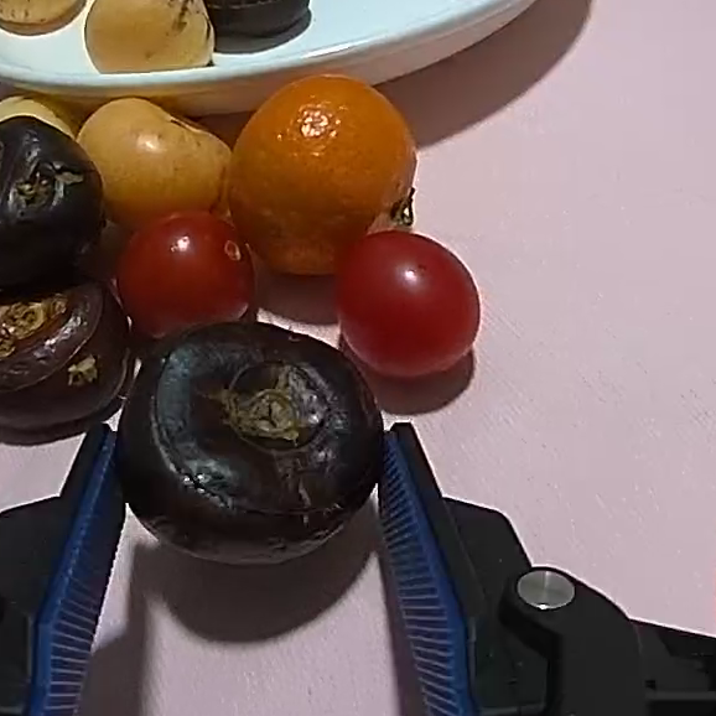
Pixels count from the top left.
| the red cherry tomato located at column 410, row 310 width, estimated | 1.1 inches |
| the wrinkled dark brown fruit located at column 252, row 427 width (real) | 1.6 inches |
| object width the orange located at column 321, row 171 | 1.7 inches |
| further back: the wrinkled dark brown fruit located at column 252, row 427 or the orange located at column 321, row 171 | the orange |
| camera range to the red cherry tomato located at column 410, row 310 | 5.7 inches |
